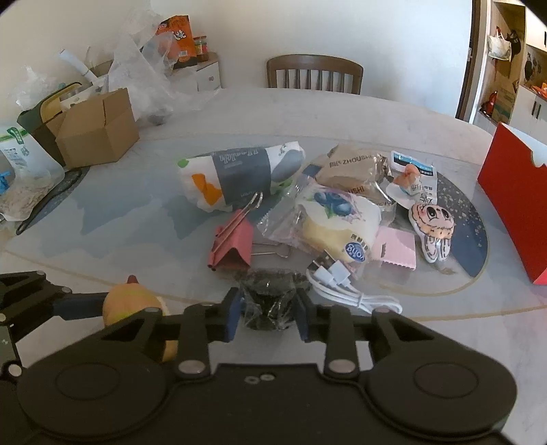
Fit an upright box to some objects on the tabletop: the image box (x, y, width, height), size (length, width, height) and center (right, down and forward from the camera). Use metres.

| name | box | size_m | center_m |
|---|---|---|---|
| packaged bread | [295, 183, 87, 88] | [0.066, 0.053, 0.046] | [0.048, 0.009, 0.201] |
| pink binder clip | [208, 192, 55, 79] | [0.061, 0.035, 0.028] | [-0.032, 0.014, 0.211] |

